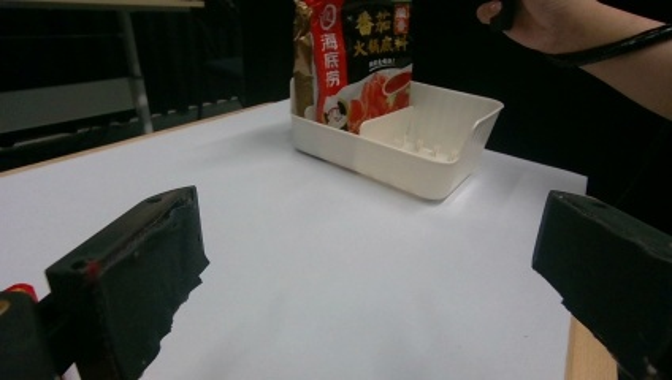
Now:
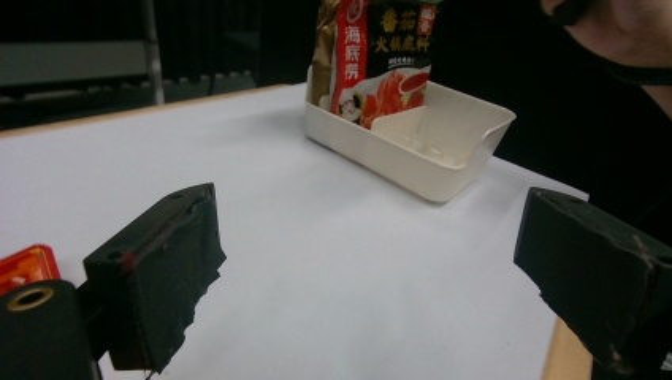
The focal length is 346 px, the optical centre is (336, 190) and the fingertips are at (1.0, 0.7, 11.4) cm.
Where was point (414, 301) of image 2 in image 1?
[422, 303]
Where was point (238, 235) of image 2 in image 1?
[230, 251]
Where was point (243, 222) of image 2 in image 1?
[235, 238]
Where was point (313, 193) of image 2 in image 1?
[306, 204]
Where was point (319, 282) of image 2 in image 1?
[319, 292]
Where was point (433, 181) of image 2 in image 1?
[428, 179]
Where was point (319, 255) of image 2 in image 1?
[317, 264]
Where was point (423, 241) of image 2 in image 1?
[425, 240]
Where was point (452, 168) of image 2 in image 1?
[445, 163]
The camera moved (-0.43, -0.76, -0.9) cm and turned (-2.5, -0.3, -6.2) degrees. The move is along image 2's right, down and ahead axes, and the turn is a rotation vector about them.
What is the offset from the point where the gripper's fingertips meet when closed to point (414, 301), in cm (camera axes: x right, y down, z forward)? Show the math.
In image 1: (422, 303)
Lens distortion: small
With the camera's turn undone = (422, 303) rotated by (2.5, 0.3, 6.2) degrees = (411, 295)
Disparity in y = 295 - 301 = -6 px, too small to triangulate
Depth ≈ 26.1 cm
Right of the camera = (x - centre x) * depth / focal length = (414 - 336) * 26.1 / 346 = 5.9 cm
Down from the camera = (y - centre y) * depth / focal length = (301 - 190) * 26.1 / 346 = 8.4 cm
From the fingertips = (right, down, depth) - fingertips = (5.9, 8.4, 26.1) - (1.0, 0.7, 11.4) = (4.9, 7.7, 14.7) cm
Between the fingers? no
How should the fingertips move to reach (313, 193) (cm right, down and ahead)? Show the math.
In image 1: (306, 204)
Lens distortion: small
With the camera's turn undone = (306, 204) rotated by (2.5, 0.3, 6.2) degrees = (307, 186)
Disparity in y = 186 - 193 = -7 px, too small to triangulate
Depth ≈ 35.9 cm
Right of the camera = (x - centre x) * depth / focal length = (313 - 336) * 35.9 / 346 = -2.4 cm
Down from the camera = (y - centre y) * depth / focal length = (193 - 190) * 35.9 / 346 = 0.3 cm
From the fingertips = (right, down, depth) - fingertips = (-2.4, 0.3, 35.9) - (1.0, 0.7, 11.4) = (-3.4, -0.4, 24.5) cm
Between the fingers? no
